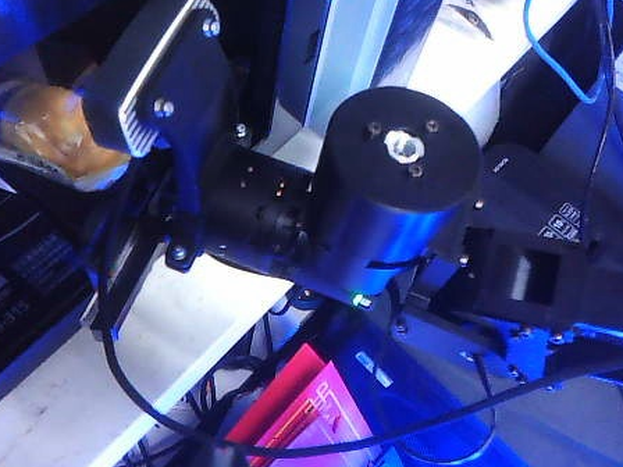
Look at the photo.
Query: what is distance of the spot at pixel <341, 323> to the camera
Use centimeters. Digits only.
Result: 75.2
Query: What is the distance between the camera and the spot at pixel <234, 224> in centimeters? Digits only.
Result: 30.0
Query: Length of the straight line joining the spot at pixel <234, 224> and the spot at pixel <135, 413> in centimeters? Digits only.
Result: 14.8
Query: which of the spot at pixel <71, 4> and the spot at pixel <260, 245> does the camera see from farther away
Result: spot at pixel <260, 245>
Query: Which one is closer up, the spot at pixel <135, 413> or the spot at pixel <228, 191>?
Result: spot at pixel <228, 191>
